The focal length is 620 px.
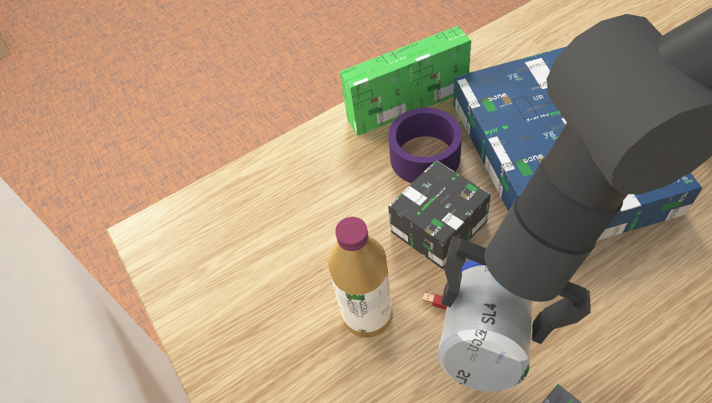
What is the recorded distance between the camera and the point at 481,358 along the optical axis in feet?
1.78

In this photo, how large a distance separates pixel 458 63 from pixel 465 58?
1.1cm

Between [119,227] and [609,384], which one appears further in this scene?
[119,227]

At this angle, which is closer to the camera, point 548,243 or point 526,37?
point 548,243

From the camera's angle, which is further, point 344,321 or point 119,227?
point 119,227

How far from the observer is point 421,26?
223.9 cm

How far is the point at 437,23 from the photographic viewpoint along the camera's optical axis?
2.24 metres

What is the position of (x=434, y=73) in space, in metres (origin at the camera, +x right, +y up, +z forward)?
(0.108, 0.176, 0.855)

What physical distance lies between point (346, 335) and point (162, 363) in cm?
47.7

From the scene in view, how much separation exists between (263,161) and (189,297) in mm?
221

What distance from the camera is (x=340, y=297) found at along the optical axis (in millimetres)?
647

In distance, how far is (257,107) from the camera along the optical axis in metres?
2.08

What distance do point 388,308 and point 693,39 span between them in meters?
0.41

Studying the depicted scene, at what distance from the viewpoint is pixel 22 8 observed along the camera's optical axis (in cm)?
254.6

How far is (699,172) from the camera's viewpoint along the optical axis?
79.3 cm

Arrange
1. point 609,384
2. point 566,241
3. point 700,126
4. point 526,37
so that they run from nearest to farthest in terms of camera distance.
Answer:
point 700,126 < point 566,241 < point 609,384 < point 526,37

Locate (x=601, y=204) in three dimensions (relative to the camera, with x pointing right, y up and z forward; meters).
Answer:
(0.178, -0.002, 0.451)

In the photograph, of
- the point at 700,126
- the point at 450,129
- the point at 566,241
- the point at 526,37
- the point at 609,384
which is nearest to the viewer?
the point at 700,126

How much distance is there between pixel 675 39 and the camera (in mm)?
400

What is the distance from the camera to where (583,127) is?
1.389 feet

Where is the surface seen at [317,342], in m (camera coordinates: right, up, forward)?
(-0.044, -0.162, 0.712)

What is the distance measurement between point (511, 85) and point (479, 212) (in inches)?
8.12

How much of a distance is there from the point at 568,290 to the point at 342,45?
1813 mm
